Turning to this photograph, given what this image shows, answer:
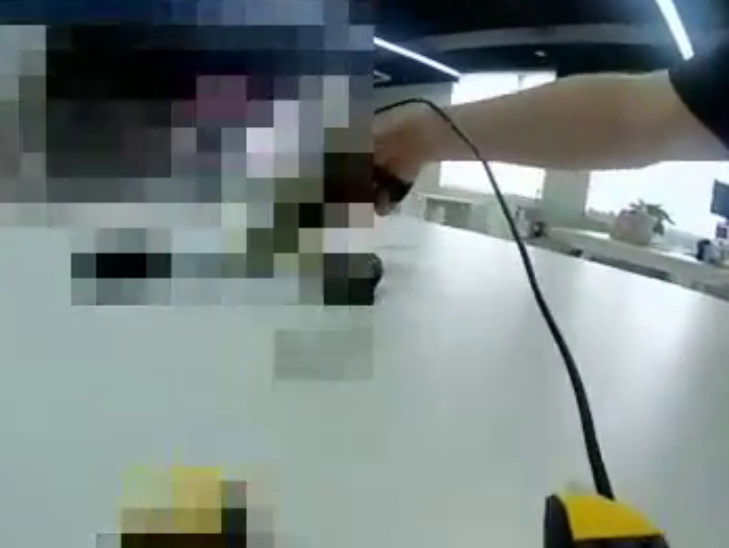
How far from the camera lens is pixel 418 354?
28.3 centimetres

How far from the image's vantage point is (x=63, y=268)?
0.358 meters

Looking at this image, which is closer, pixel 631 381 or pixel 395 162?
pixel 631 381

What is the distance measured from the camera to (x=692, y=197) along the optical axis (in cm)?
340.3

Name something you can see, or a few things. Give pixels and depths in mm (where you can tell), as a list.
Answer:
- white table (427, 408): 214 mm
- black cable (573, 373)

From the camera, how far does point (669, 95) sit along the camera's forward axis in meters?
0.317

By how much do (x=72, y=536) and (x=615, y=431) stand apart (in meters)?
0.248

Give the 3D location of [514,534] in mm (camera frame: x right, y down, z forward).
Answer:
(51, 91, 128)

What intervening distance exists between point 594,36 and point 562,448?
4638 millimetres

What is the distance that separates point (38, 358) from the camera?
0.195 meters

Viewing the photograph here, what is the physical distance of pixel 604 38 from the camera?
342.1cm

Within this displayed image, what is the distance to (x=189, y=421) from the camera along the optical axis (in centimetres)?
17.5

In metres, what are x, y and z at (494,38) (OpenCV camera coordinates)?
(1.335, -2.516, 4.079)

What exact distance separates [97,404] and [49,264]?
28.4cm

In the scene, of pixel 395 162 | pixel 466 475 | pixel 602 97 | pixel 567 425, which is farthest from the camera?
pixel 395 162

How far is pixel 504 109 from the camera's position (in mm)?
426

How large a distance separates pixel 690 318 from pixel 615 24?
411.8cm

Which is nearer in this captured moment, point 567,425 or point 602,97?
point 567,425
